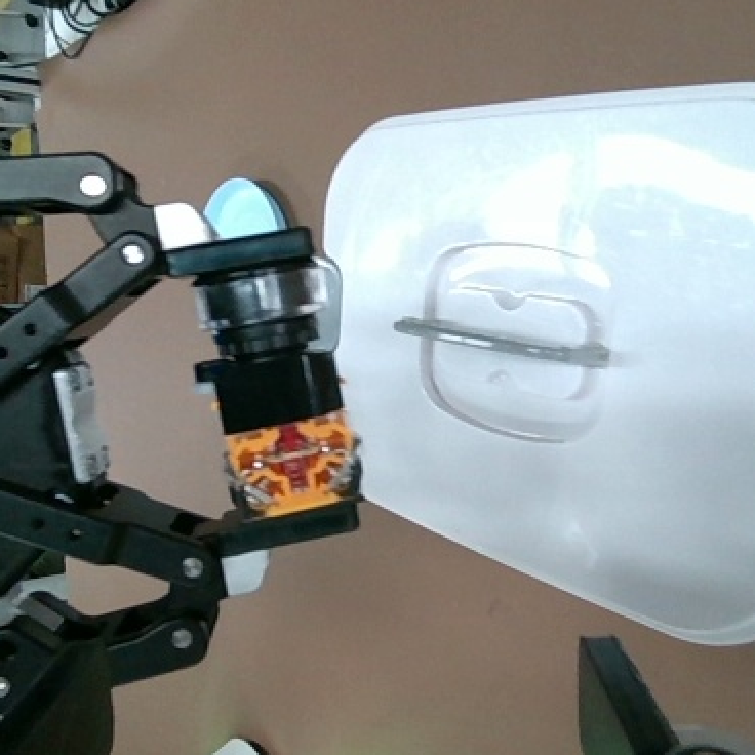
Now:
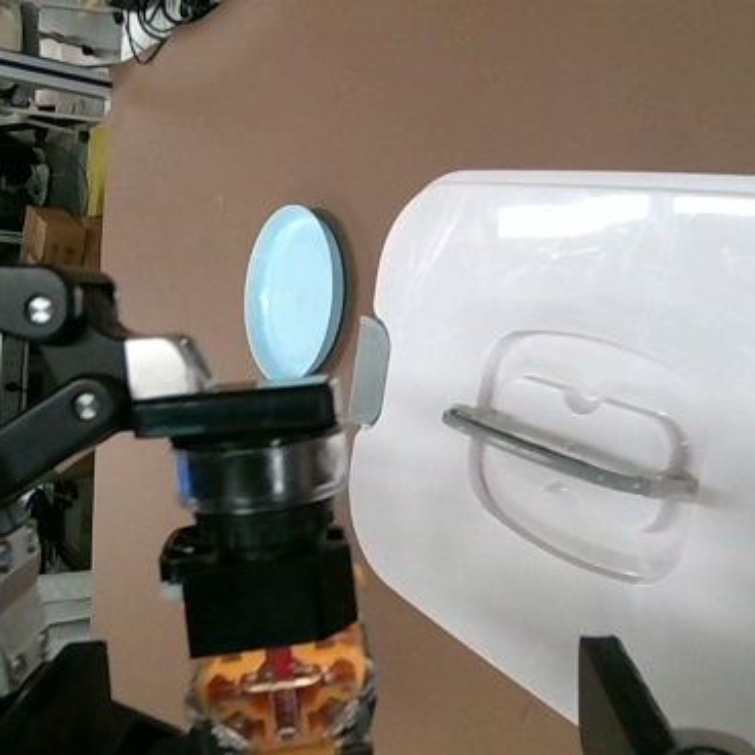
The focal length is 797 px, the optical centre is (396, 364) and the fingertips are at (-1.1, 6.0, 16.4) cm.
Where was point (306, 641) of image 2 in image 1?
[308, 418]
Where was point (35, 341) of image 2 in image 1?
[89, 211]
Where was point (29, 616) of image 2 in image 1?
[94, 432]
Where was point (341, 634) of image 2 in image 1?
[333, 414]
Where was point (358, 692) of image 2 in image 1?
[348, 457]
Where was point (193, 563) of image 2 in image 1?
[221, 365]
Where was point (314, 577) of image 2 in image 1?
[309, 369]
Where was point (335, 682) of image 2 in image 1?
[331, 450]
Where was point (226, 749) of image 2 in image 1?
[256, 503]
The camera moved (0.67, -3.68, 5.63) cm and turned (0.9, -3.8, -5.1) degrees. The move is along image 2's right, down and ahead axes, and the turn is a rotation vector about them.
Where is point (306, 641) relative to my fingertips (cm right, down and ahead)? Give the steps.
In image 1: (308, 418)
Lens distortion: small
Without the rotation = (308, 418) rotated by (-0.9, 3.8, 5.1) degrees = (356, 425)
Disparity in y = 425 − 641 = -216 px
Pixels from centre = 425 − 364 = 61 px
Depth = (focal length × move down − pixels from centre × move ahead) ÷ disparity = (797 × (-3.68) − 61 × 5.63) ÷ (-216) = (-2932.96 − 343.43) ÷ (-216) = -3276.39 ÷ (-216) = 15.2 cm
Right of the camera = (x − centre x) × depth ÷ focal length = (306 − 396) × 15.2 ÷ 797 = -1.7 cm
Down from the camera = (y − centre y) × depth ÷ focal length = (641 − 364) × 15.2 ÷ 797 = 5.3 cm
From the fingertips = (right, down, depth) − fingertips = (-1.7, 5.3, 15.2) − (-1.1, 6.0, 16.4) = (-0.6, -0.7, -1.2) cm
Between the fingers? yes
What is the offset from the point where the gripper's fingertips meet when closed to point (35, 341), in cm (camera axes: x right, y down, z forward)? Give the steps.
In image 1: (89, 211)
Lens distortion: small
Without the rotation = (89, 211) rotated by (-0.9, 3.8, 5.1) degrees = (163, 204)
Disparity in y = 204 − 341 = -137 px
Pixels from centre = 204 − 364 = -160 px
Depth = (focal length × move down − pixels from centre × move ahead) ÷ disparity = (797 × (-3.68) − (-160) × 5.63) ÷ (-137) = (-2932.96 − (-900.8)) ÷ (-137) = -2032.16 ÷ (-137) = 14.8 cm
Right of the camera = (x − centre x) × depth ÷ focal length = (35 − 396) × 14.8 ÷ 797 = -6.7 cm
Down from the camera = (y − centre y) × depth ÷ focal length = (341 − 364) × 14.8 ÷ 797 = -0.4 cm
From the fingertips = (right, down, depth) − fingertips = (-6.7, -0.4, 14.8) − (-1.1, 6.0, 16.4) = (-5.6, -6.4, -1.6) cm
Between the fingers? no
